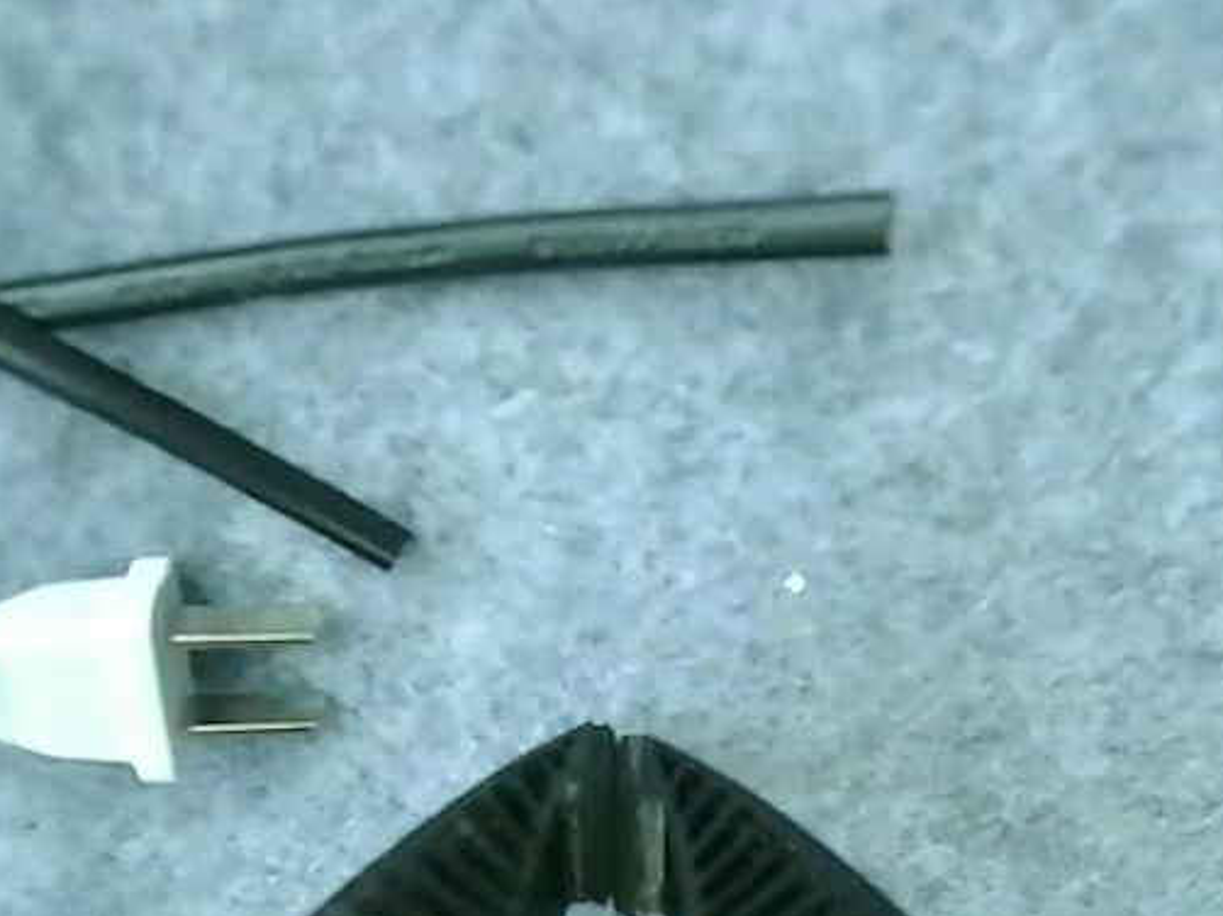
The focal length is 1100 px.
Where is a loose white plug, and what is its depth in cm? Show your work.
Location: (66, 671)
Endpoints: (107, 578), (107, 763)
Apparent span = 763 − 578 = 185 px
True span ≈ 2.0 cm
Distance = focal length × true span ÷ apparent span = 1100 × 2.0 ÷ 185 = 11.9 cm
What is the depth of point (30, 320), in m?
0.105
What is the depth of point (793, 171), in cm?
10.0
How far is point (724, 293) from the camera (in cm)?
10.5
